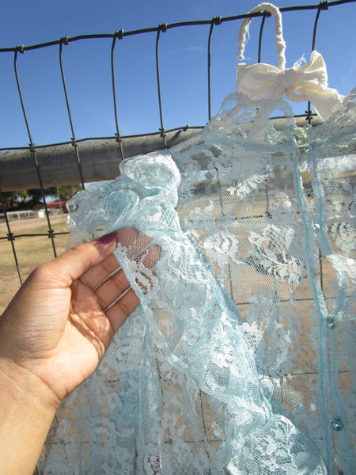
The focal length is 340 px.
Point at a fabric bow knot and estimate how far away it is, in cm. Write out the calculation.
Location: (290, 84)
Endpoints: (236, 75), (342, 96)
Size in pixels = √((342 − 236)² + (96 − 75)²) = 108 px
Real size ≈ 10.5 cm
Depth = focal length × real size ÷ size in pixels = 340 × 10.5 ÷ 108 = 33.1 cm
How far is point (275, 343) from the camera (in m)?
0.33
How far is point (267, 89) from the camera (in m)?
0.34
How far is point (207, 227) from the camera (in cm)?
34.0
